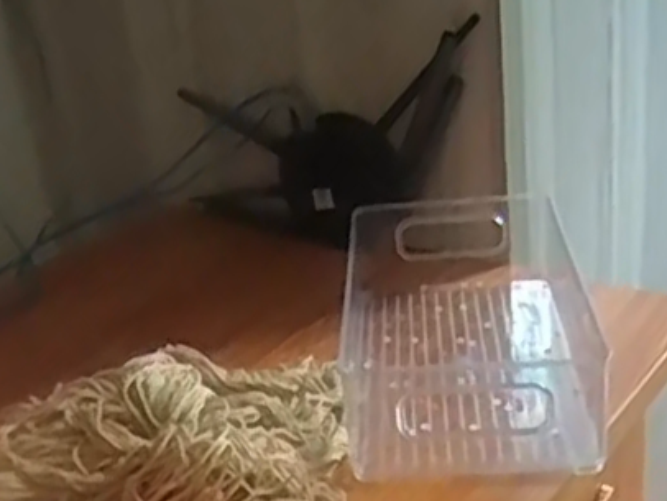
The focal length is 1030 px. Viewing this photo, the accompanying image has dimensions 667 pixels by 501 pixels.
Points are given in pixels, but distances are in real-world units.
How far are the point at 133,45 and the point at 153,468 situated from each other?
59.3 cm

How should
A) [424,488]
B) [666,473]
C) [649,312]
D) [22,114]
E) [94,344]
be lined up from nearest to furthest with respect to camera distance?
[424,488], [649,312], [94,344], [22,114], [666,473]

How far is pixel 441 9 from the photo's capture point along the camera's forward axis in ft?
2.62

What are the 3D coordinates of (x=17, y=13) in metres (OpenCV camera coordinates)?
(-0.330, -0.247, 1.069)

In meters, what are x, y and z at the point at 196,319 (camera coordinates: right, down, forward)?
(-0.124, 0.062, 0.923)

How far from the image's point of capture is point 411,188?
85.1 centimetres

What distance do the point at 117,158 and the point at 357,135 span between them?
307 millimetres

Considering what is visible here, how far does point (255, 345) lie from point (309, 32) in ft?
0.89

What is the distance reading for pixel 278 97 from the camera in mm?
929

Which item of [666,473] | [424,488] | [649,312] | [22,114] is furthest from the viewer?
[666,473]

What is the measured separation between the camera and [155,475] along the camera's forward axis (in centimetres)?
51.1

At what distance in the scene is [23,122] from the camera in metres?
1.10

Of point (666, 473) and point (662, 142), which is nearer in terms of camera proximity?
point (662, 142)

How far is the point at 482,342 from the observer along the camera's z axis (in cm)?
72.7

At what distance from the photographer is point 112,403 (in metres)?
0.56

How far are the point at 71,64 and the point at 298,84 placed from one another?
27.8 centimetres

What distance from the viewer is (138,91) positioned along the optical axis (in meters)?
1.02

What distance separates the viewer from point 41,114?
3.578 feet

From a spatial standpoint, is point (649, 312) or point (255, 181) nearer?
point (649, 312)

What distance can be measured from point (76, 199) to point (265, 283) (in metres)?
0.29

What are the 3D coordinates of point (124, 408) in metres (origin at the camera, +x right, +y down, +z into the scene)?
(-0.115, 0.087, 0.560)

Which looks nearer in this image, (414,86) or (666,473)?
(414,86)

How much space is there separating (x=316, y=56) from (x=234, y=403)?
39.5 centimetres
